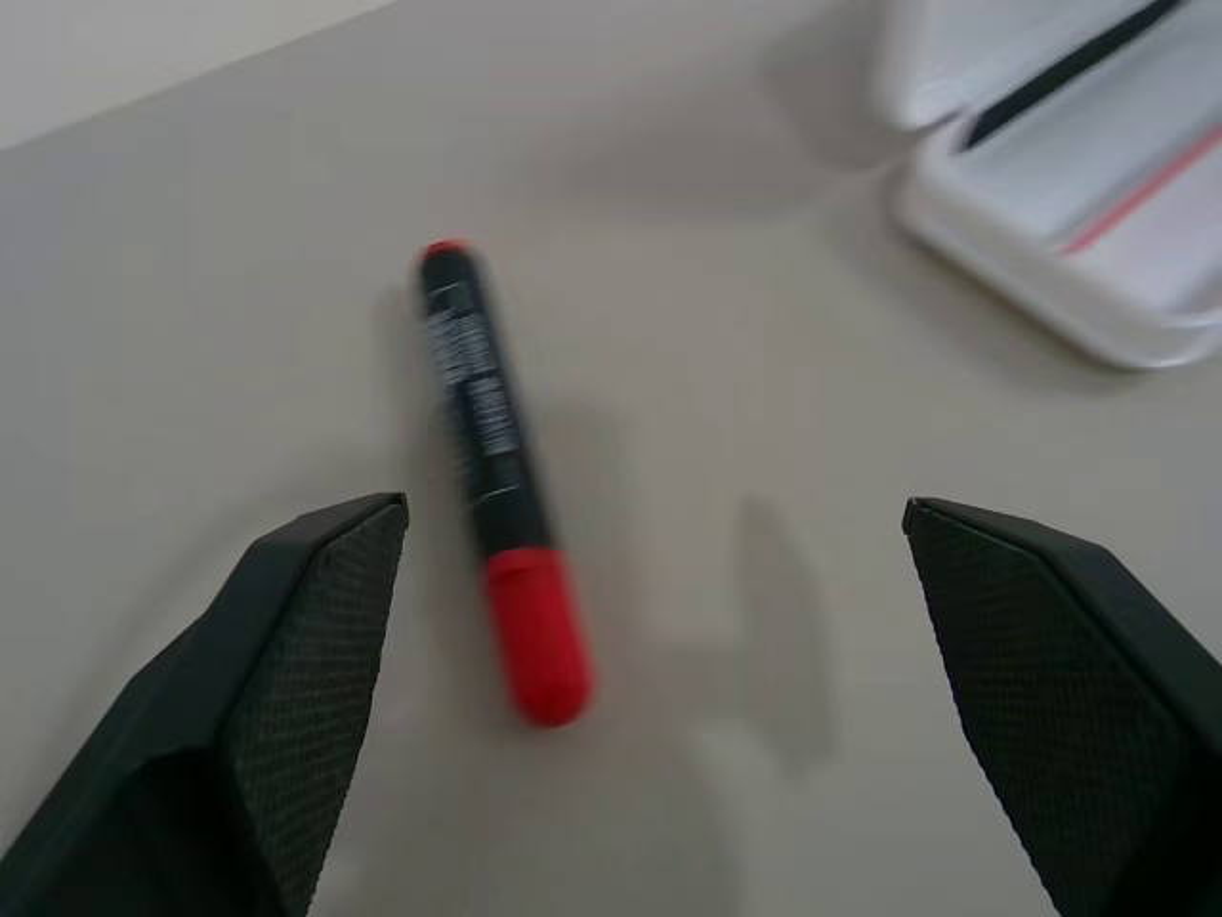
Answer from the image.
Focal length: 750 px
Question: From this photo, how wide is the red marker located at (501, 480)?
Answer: 0.015 m.

